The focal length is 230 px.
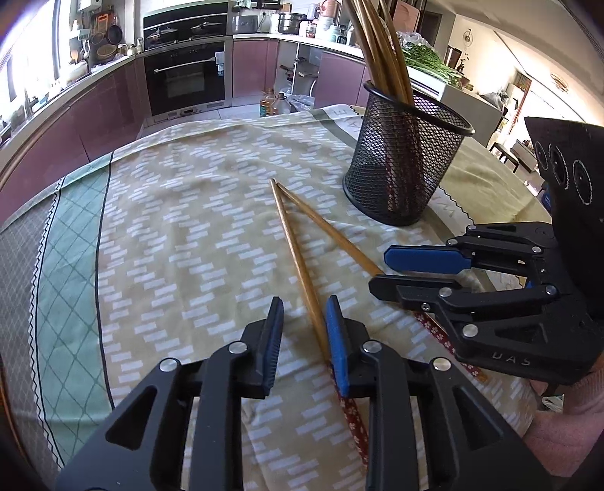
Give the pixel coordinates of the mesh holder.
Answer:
[404,165]

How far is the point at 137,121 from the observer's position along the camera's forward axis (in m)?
1.455

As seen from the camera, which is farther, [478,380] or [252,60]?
[252,60]

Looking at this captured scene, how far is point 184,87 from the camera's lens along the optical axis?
1578 millimetres

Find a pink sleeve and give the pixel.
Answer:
(566,427)

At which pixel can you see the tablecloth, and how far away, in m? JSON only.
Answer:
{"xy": [170, 226], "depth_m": 0.152}

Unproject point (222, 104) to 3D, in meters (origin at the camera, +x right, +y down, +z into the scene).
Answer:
(-0.804, -1.387, 1.900)

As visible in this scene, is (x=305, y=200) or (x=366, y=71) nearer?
(x=305, y=200)

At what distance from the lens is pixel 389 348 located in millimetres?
75

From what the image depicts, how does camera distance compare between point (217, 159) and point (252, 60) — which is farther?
point (252, 60)

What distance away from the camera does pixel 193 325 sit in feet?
0.377

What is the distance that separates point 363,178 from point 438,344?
134 millimetres

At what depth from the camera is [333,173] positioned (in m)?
0.214

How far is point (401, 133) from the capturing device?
128mm

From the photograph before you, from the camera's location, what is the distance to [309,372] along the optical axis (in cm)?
10.9

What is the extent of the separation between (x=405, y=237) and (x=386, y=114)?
9.5 centimetres

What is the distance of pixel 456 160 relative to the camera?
287 millimetres

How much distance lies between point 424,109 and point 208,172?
206 mm

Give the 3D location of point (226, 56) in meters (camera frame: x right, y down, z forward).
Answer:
(-0.703, -1.699, 1.498)

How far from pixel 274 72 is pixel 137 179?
214.3cm
